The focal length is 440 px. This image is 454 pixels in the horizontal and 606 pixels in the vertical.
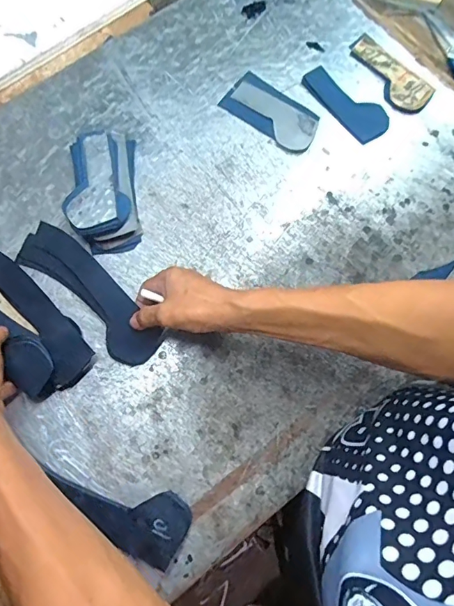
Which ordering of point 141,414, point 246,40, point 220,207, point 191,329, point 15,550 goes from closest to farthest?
point 15,550 → point 191,329 → point 141,414 → point 220,207 → point 246,40

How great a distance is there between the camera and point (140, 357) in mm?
517

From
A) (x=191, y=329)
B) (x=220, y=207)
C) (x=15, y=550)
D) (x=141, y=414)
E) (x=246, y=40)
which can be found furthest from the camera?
(x=246, y=40)

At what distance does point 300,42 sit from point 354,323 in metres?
0.474

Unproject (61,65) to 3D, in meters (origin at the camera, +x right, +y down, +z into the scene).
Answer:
(-0.241, -0.345, 0.637)

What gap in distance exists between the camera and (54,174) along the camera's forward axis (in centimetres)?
57.5

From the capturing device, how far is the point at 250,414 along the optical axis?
50.2 centimetres

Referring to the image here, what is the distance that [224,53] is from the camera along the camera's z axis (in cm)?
62.8

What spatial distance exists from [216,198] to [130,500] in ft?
1.223

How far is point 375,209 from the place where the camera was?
56.3 centimetres

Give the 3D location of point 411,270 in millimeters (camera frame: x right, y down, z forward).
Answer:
(229, -40, 541)

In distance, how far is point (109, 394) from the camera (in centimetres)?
50.7

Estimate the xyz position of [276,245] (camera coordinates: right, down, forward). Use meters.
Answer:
(0.062, -0.073, 0.552)

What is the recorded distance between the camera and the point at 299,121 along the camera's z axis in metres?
0.589

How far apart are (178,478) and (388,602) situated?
28.2cm

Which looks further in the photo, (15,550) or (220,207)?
(220,207)

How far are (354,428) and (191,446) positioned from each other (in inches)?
7.08

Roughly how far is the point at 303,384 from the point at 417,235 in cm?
24.0

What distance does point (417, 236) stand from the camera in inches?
21.79

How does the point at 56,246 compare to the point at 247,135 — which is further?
the point at 247,135

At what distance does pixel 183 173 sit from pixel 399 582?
1.604 ft

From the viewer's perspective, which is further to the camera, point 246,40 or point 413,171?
point 246,40

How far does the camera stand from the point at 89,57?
24.53 inches
